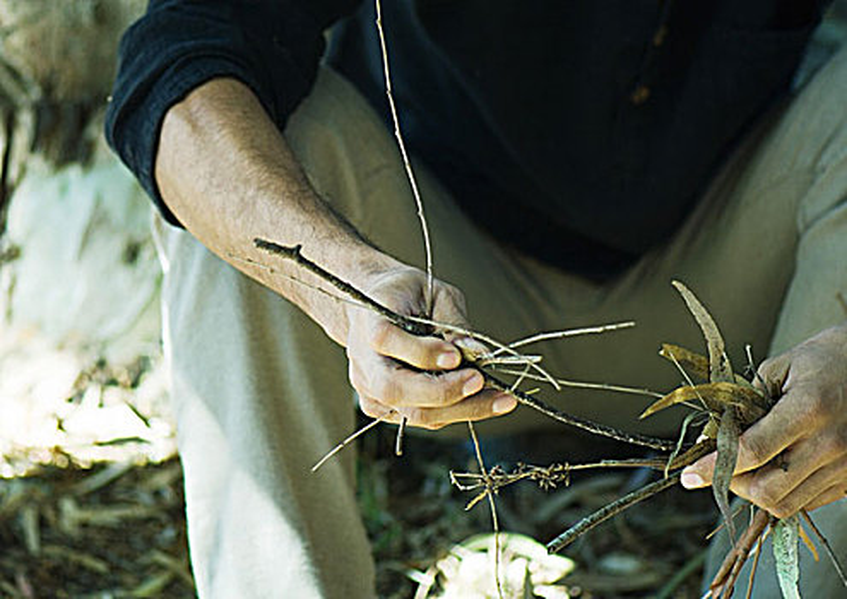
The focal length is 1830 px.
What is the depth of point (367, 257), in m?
1.200
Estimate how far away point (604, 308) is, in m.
1.639
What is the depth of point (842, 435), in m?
1.182
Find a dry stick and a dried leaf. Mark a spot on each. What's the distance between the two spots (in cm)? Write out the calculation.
Dry stick: pixel (428, 327), depth ~ 113.0 cm
Dried leaf: pixel (726, 466), depth ~ 113.7 cm
Difference across the image ~ 20.5 cm
Depth difference = 113.7 - 113.0 = 0.7 cm
Total distance = sqrt(difference across the image**2 + depth difference**2) = sqrt(20.5**2 + 0.7**2) = 20.5 cm
